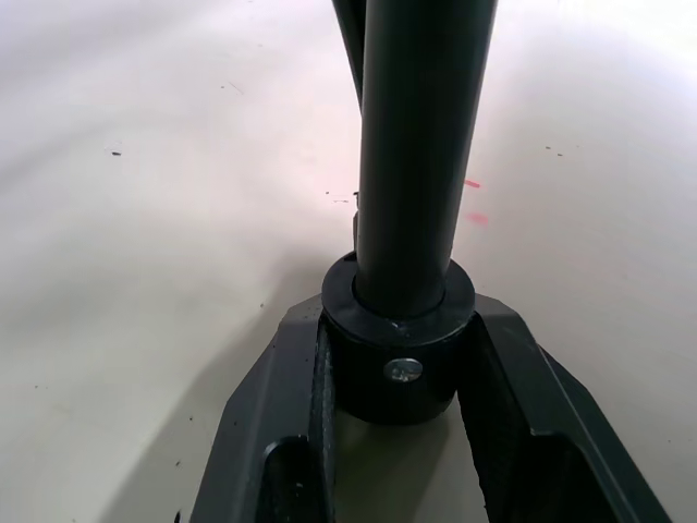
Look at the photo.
i need the depth for the spot at (197, 303)
I need it in mm.
I'd estimate 107 millimetres.
Let me know the depth of the spot at (319, 357). I need it in mm.
Somewhere near 69 millimetres.
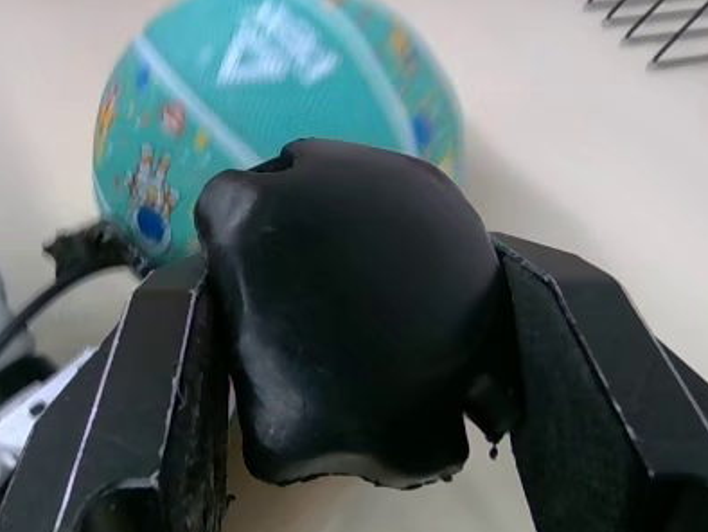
i need the depth for the spot at (180, 304)
I need it in mm.
I'd estimate 74 millimetres.
Let me know the depth of the spot at (428, 398). I need it in mm.
Somewhere near 78 millimetres.
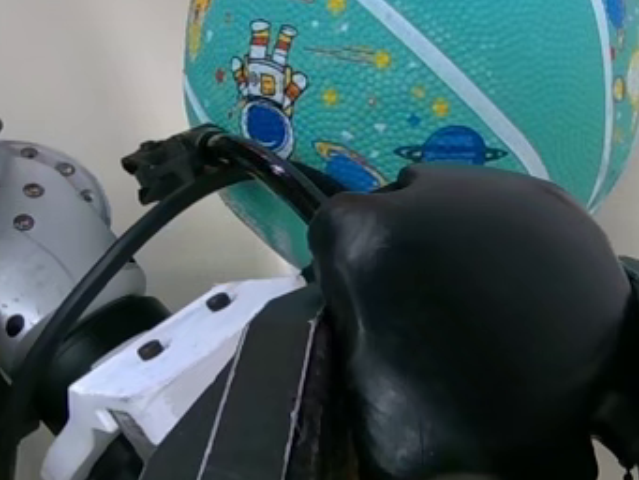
i need the depth for the spot at (208, 102)
I need it in mm.
I'd estimate 252 millimetres.
Let me know the depth of the spot at (160, 379). I need it in mm.
Somewhere near 171 millimetres.
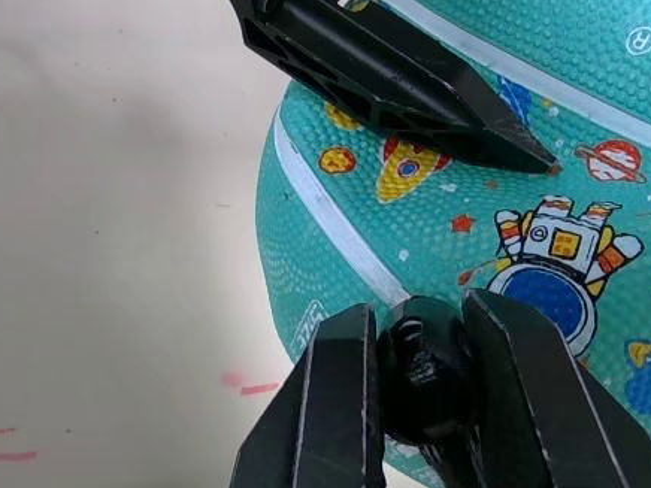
i need the depth for the spot at (309, 121)
I need it in mm.
I'd estimate 153 millimetres.
Let me know the depth of the spot at (642, 373). I need it in mm.
Somewhere near 108 millimetres.
